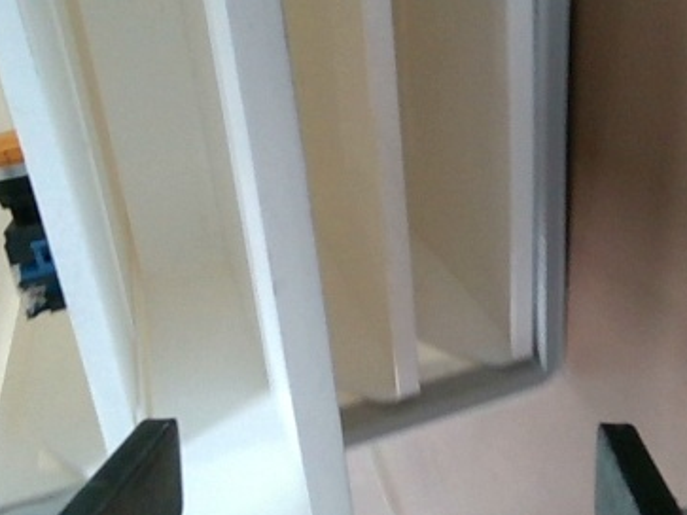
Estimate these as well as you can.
fingertip plane to the held button at (17,220): 0.143 m.
the held button at (17,220) lateral offset from jaws: Left: 0.163 m.
the held button at (17,220) above/below tool axis (wrist cam): Up: 0.036 m.
